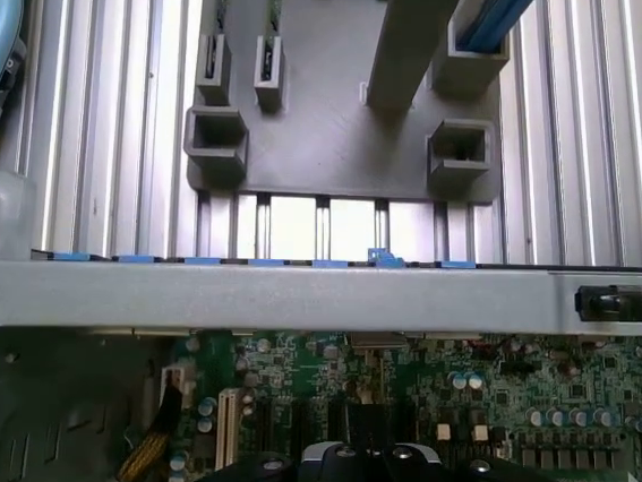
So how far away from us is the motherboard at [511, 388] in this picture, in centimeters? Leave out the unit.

26

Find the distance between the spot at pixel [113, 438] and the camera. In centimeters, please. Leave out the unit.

20

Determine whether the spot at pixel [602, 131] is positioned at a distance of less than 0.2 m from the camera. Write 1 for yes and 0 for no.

0

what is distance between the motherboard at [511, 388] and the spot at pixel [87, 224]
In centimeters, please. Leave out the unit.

28

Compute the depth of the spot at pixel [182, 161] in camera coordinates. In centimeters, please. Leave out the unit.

30

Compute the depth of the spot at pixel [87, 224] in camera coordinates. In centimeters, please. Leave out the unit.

29

